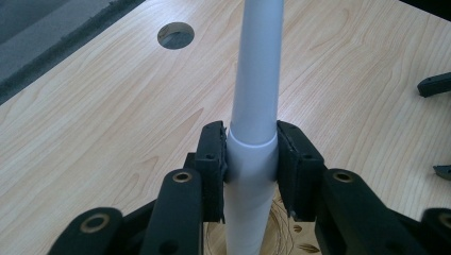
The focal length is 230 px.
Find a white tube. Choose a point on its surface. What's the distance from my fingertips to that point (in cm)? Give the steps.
Where the fingertips would meet: at (245, 142), depth ~ 11.4 cm
White tube: at (252, 134), depth ~ 8.7 cm
Forward = object depth - fingertip depth = 8.7 - 11.4 = -2.7 cm
Right of the fingertips ~ 0.1 cm
Down from the fingertips ~ -0.5 cm
Distance = sqrt(forward**2 + right**2 + down**2) = sqrt((-2.7)**2 + 0.1**2 + (-0.5)**2) = 2.7 cm
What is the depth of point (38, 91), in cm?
27.2
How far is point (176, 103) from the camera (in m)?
0.26
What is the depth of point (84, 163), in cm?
23.6
